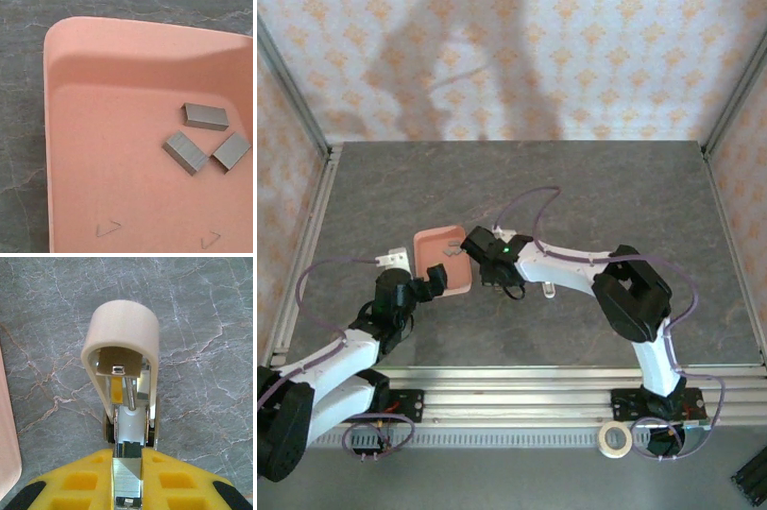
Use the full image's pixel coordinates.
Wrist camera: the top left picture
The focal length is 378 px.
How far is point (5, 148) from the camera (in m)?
0.183
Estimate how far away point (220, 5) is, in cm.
29.5
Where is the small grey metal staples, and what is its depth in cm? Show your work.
Position in the image: (185, 152)
Endpoints: (169, 136), (200, 168)
Size in the image = √((200 - 169)² + (168 - 136)²) = 45 px
Physical size ≈ 2.3 cm
Distance from the camera = focal length × physical size / size in the image = 378 × 2.3 / 45 = 19.3 cm
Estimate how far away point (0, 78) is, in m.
0.205
